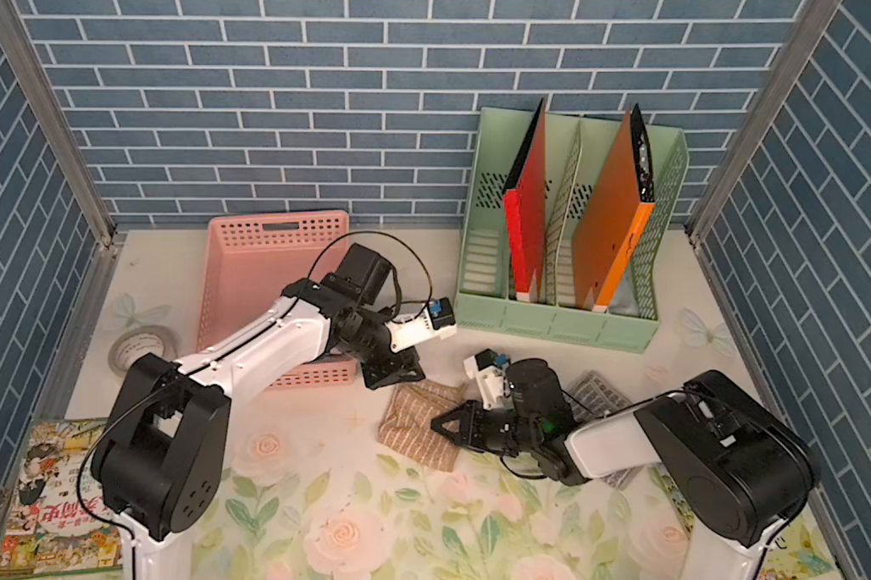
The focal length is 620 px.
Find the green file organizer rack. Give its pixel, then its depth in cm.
(576, 149), 105.1 cm
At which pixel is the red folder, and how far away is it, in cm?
(524, 190), 88.8 cm
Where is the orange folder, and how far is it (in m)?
(610, 224), 0.881 m
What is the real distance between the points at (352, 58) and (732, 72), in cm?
61.7
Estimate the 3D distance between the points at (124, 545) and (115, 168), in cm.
79.1
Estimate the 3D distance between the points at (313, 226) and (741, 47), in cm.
76.5
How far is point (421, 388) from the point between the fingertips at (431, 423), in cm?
6.1
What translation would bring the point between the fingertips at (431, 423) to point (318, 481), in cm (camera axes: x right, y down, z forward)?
-16.9, 7.3, -4.9
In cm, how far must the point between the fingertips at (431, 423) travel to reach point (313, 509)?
21.6
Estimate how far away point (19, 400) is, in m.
0.988
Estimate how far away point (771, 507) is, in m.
0.503
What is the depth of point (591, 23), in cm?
94.7
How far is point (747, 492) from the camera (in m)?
0.499
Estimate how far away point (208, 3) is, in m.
0.925
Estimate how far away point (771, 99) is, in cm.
102.0
